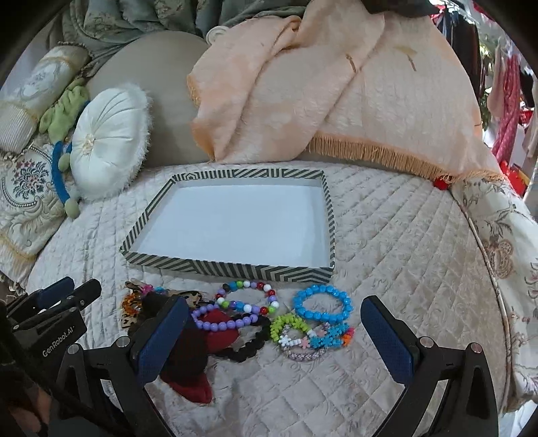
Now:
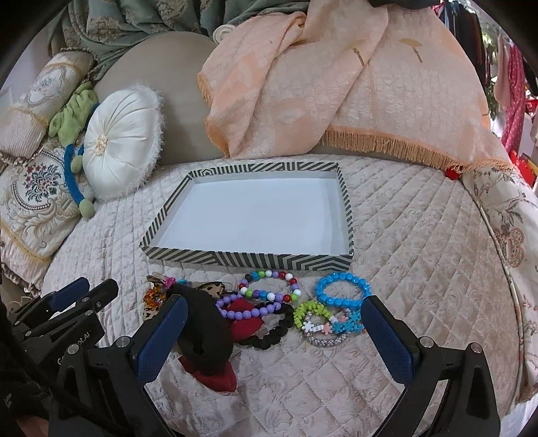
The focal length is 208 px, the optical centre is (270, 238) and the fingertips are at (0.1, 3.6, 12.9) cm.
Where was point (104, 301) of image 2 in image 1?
[88, 300]
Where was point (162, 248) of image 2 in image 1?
[141, 253]
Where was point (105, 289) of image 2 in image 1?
[89, 288]
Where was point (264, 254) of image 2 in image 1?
[242, 264]
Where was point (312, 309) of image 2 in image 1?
[290, 322]
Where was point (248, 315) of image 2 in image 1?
[223, 327]
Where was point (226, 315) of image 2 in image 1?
[201, 326]
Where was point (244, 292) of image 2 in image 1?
[221, 303]
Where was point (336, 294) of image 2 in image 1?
[315, 307]
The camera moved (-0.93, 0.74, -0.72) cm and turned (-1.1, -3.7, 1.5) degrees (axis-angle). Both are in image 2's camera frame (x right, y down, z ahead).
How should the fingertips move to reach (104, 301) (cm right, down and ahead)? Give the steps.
In image 1: (88, 300)
Lens distortion: too large to triangulate
Depth ≈ 12.8 cm
Right of the camera ≈ -14.0 cm
Down from the camera ≈ 5.3 cm
Offset = (right, down, depth) − fingertips = (-14.0, 5.3, 12.8) − (0.1, 3.6, 12.9) = (-14.1, 1.7, -0.1) cm
Would closing now pinch that exact spot? no
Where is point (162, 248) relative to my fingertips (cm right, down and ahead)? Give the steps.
In image 1: (141, 253)
Lens distortion: too large to triangulate
Depth ≈ 28.3 cm
Right of the camera ≈ -16.3 cm
Down from the camera ≈ 1.5 cm
Offset = (right, down, depth) − fingertips = (-16.3, 1.5, 28.3) − (0.1, 3.6, 12.9) = (-16.4, -2.1, 15.4) cm
Would closing now pinch that exact spot? no
